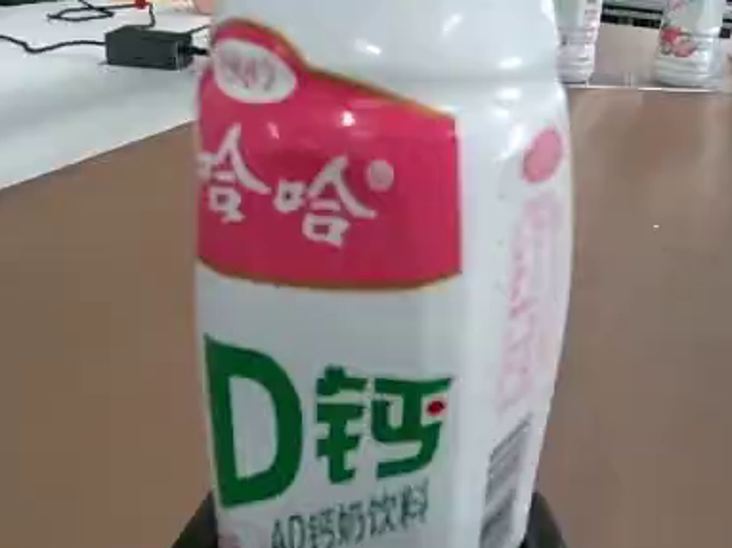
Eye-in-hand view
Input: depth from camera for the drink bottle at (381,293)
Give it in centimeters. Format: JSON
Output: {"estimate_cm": 8.5}
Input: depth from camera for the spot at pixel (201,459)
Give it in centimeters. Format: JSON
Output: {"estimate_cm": 25.7}
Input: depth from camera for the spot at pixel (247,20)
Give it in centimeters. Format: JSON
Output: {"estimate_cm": 8.4}
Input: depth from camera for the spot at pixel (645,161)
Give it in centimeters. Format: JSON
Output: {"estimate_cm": 56.7}
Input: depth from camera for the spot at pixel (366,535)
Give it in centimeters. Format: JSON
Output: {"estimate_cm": 10.1}
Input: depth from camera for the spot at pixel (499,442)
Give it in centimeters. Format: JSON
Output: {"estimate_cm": 10.3}
